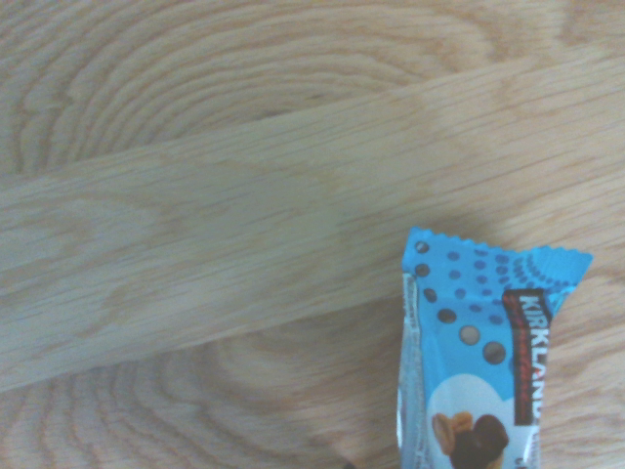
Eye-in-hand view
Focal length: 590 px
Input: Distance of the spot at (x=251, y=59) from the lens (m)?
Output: 0.157 m
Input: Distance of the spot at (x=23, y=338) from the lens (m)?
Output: 0.153 m
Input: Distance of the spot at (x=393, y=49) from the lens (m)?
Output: 0.157 m
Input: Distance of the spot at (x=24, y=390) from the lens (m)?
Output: 0.153 m
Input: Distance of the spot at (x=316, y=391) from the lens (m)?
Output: 0.154 m
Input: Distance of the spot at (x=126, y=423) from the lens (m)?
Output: 0.153 m
